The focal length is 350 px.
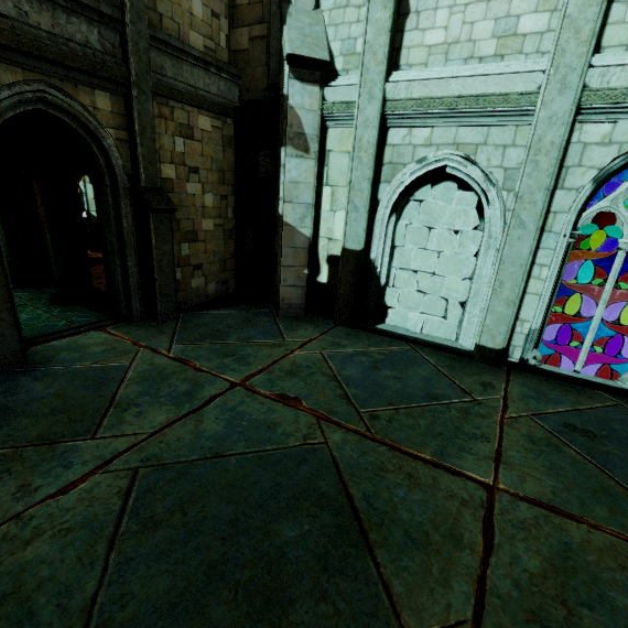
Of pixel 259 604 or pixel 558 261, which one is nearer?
pixel 259 604

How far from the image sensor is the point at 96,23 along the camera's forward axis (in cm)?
650

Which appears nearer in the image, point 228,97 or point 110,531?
point 110,531

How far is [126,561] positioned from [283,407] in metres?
2.82

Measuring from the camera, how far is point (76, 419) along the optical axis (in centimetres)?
482

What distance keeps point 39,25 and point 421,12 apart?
6734mm

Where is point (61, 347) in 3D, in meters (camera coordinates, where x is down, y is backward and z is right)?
(0.67, -6.84, -4.91)

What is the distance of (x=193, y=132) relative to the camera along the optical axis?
852 cm

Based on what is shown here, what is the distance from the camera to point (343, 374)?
21.9ft

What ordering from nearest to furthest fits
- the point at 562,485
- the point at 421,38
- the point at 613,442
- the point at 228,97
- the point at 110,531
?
the point at 110,531 < the point at 562,485 < the point at 613,442 < the point at 421,38 < the point at 228,97

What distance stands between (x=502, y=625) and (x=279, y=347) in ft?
18.5

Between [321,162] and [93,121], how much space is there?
474 cm

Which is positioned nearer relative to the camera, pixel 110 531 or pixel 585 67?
pixel 110 531

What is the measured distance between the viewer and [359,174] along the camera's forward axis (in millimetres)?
8007

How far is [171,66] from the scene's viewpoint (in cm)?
787

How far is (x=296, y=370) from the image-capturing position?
6.66m

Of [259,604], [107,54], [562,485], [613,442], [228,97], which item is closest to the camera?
[259,604]

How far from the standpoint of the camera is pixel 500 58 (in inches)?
261

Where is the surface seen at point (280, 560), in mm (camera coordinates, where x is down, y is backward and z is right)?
(2258, -3134, -306)

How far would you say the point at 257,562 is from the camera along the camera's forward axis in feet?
10.2

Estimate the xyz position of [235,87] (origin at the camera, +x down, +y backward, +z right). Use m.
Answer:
(-5.92, -9.53, -2.06)

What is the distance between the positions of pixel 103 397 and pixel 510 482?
5838 mm

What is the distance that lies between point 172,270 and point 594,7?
8.89 metres
